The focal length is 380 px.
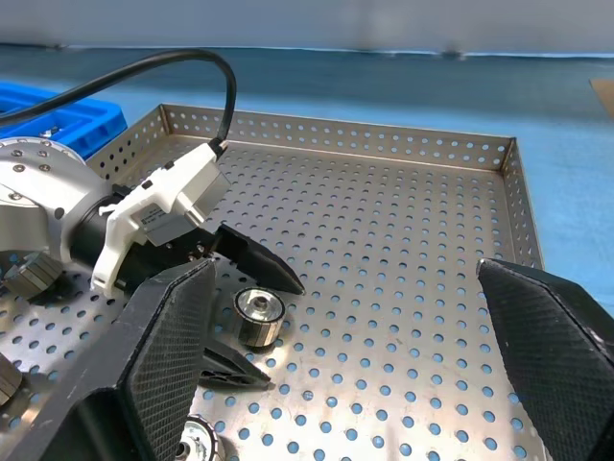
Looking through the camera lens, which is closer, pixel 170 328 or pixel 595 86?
pixel 170 328

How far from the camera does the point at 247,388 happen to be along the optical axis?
228mm

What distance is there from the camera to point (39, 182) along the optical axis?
20.6 cm

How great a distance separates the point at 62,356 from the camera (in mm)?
247

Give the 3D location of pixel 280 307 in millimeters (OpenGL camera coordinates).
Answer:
(-14, -51, -251)

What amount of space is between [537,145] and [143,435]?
1.512ft

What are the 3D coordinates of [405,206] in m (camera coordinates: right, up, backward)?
(0.095, 0.022, -0.344)

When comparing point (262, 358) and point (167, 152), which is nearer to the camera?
point (262, 358)

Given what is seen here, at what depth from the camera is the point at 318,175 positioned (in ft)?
1.28

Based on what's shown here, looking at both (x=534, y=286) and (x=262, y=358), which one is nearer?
(x=534, y=286)

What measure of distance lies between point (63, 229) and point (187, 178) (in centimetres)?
8.5

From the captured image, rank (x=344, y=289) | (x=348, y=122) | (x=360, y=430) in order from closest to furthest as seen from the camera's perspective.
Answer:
(x=360, y=430) < (x=344, y=289) < (x=348, y=122)

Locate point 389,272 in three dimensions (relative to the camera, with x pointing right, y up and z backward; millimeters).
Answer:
(67, -32, -289)

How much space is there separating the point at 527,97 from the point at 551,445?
534 millimetres

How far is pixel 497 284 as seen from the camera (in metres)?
0.09

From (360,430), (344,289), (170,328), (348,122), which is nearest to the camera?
(170,328)

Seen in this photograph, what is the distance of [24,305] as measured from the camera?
278mm

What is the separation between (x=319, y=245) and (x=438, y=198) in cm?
12.6

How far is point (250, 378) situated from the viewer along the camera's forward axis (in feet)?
0.73

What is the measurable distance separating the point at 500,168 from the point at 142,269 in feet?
1.11

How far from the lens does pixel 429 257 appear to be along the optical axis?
0.30 metres

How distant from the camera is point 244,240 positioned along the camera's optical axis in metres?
0.27

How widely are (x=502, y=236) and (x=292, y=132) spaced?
24.1 cm
